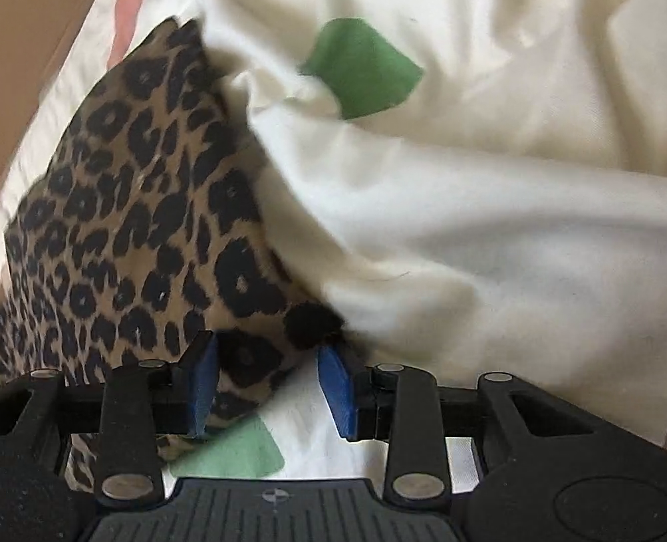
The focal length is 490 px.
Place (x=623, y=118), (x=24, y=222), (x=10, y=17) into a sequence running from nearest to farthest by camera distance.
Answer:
(x=623, y=118) → (x=24, y=222) → (x=10, y=17)

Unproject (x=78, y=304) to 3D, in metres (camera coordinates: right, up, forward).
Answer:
(-0.137, -0.020, 0.241)

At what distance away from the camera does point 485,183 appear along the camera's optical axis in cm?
10.3

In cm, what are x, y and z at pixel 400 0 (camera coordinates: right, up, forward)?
(2.6, 9.5, 15.5)

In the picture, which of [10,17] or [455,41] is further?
[10,17]

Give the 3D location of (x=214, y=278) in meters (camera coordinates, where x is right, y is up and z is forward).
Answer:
(-0.042, -0.003, 0.172)

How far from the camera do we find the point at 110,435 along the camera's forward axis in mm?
67

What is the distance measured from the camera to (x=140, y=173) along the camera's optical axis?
22.9 cm

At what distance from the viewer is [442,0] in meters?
0.142

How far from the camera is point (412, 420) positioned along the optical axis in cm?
8.0

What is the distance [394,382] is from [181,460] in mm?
155

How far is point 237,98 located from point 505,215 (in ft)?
0.444

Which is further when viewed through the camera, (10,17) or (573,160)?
(10,17)

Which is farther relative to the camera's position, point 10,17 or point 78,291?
point 10,17

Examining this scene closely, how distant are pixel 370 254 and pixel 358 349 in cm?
3.1

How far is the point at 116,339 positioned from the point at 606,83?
0.218 meters

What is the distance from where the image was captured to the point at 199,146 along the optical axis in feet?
0.624

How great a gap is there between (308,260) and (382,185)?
0.049 metres

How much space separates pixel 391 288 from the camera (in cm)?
14.4

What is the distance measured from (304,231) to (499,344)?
0.075 meters

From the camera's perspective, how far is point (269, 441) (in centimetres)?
18.5

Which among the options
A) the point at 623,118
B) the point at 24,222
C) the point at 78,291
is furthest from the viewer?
the point at 24,222

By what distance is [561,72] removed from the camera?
10.7 cm
